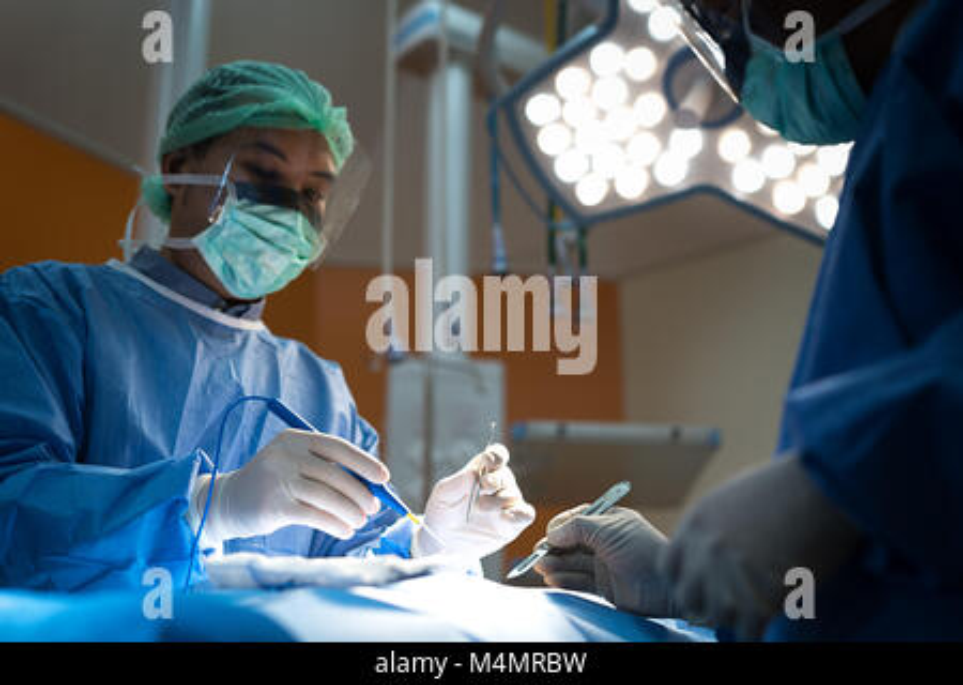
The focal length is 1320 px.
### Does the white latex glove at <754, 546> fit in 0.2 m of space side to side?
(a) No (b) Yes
(b) Yes

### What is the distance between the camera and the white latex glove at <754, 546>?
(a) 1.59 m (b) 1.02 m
(b) 1.02 m

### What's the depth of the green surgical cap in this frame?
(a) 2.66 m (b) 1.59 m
(b) 1.59 m

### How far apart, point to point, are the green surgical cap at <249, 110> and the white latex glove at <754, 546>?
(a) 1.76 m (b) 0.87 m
(b) 0.87 m

